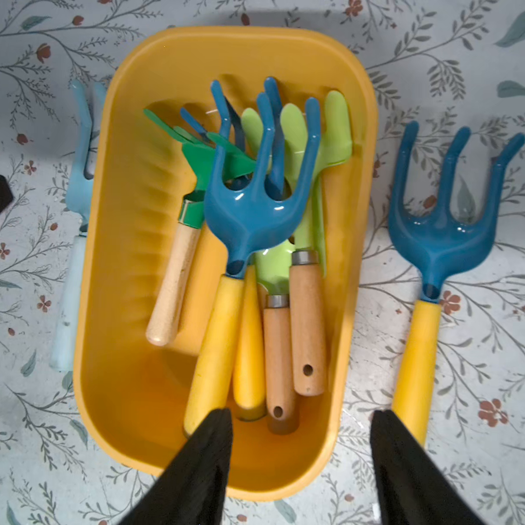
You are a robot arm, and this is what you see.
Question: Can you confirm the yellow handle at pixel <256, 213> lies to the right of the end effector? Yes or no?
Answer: no

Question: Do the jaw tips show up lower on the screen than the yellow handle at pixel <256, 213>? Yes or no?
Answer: yes

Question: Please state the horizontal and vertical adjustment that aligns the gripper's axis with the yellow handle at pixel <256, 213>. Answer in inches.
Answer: 1.4 left, then 0.9 up

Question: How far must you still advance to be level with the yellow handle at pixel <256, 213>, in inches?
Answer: 5.1

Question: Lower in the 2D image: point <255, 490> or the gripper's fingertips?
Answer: point <255, 490>

